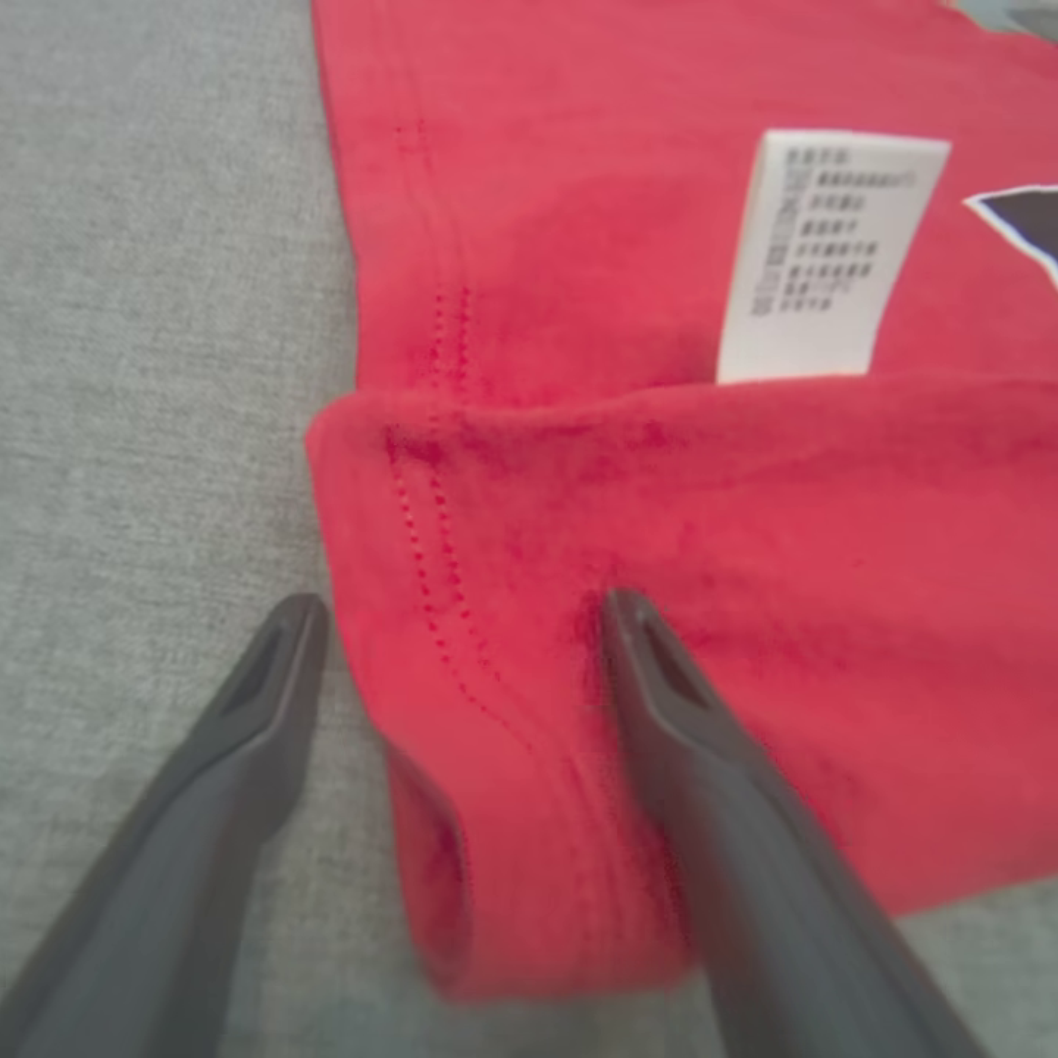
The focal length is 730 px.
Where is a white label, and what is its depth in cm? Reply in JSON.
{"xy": [838, 181], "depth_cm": 8.8}
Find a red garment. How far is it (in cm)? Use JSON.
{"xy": [1027, 578], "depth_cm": 10.5}
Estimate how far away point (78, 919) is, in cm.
5.8
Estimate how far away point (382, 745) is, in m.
0.09
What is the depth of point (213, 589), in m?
0.10
